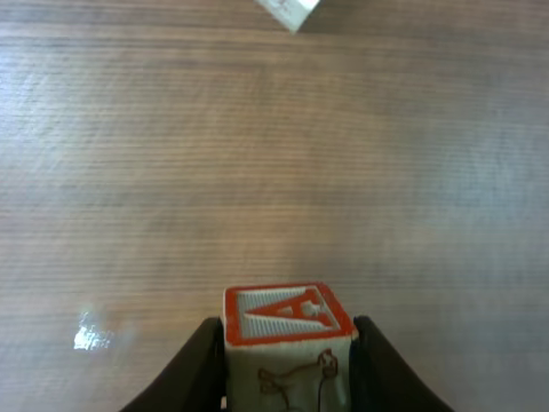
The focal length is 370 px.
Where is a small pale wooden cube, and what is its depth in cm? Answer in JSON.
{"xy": [291, 330], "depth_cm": 8.2}
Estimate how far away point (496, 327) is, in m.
0.171
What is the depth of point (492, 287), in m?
0.165
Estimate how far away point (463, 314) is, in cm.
16.7
